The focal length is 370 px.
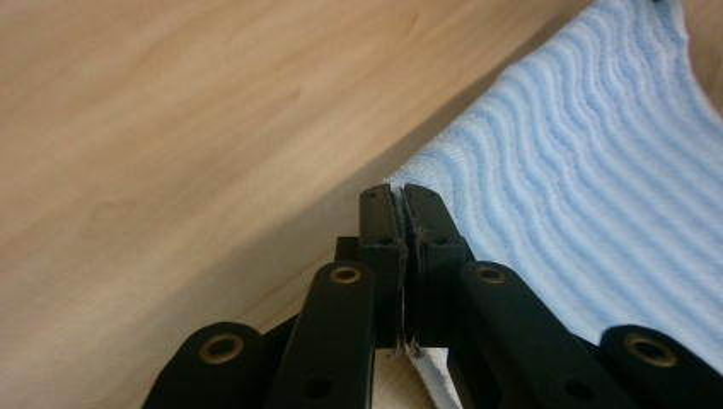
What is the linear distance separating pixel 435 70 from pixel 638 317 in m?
0.170

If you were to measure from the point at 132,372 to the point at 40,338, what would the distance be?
34 millimetres

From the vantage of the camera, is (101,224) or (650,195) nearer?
(101,224)

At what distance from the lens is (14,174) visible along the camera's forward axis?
147 mm

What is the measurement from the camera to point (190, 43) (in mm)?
190

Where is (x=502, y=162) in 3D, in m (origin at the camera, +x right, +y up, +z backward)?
(0.071, 0.021, -0.186)

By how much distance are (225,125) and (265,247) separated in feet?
0.209

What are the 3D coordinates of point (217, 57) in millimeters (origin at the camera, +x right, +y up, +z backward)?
(-74, 76, -190)

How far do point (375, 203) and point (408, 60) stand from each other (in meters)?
0.136

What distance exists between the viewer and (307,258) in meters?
0.159

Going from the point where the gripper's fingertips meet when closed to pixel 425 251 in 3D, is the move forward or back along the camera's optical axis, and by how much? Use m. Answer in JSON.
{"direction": "back", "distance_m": 0.031}

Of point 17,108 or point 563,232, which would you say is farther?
point 563,232

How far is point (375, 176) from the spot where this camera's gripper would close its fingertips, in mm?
72

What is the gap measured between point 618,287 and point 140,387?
0.219m

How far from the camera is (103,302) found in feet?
0.449

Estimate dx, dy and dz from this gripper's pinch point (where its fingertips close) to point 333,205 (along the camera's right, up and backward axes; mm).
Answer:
(-23, 7, -58)

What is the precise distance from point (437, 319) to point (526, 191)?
0.437 feet

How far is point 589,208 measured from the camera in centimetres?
20.4

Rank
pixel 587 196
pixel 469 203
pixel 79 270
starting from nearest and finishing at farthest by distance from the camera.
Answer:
pixel 79 270, pixel 469 203, pixel 587 196

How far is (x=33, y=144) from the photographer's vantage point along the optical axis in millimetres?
154

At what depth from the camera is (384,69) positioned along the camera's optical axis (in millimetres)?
210

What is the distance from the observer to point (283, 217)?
16.4 cm

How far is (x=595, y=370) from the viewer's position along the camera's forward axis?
5.1 centimetres

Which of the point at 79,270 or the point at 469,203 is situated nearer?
the point at 79,270

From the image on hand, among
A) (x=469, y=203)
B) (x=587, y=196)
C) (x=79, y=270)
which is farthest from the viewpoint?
(x=587, y=196)

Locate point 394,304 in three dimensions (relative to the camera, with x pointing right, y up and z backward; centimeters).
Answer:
(0.8, -2.3, -8.6)

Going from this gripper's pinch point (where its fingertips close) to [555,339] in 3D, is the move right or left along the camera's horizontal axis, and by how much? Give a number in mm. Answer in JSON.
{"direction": "right", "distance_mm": 20}
